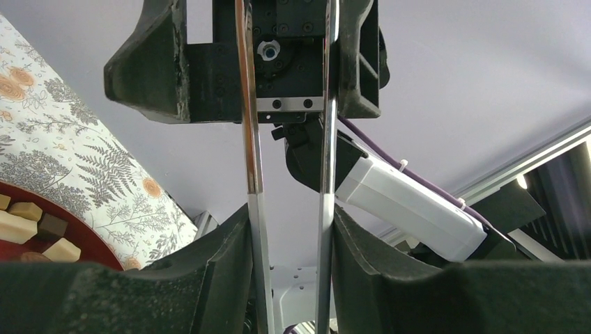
To line up with the red plate at (83, 236), the gripper should sidestep left.
To get to the spot where the red plate at (83, 236) is, the chocolate at (52, 225) should go, by the camera's axes, 0.5 in to the right, 0.7 in down and 1.0 in forward.
